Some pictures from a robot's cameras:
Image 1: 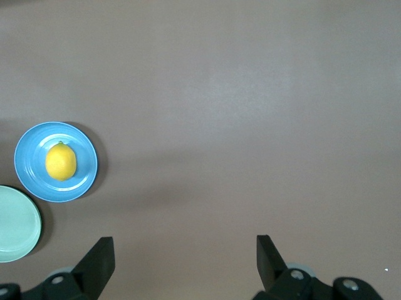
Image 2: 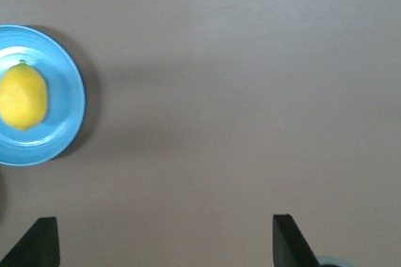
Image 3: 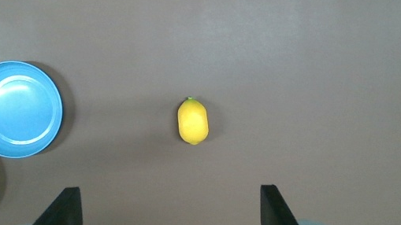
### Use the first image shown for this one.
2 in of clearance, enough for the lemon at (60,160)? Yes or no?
no

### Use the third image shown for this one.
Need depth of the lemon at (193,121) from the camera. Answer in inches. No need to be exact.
22

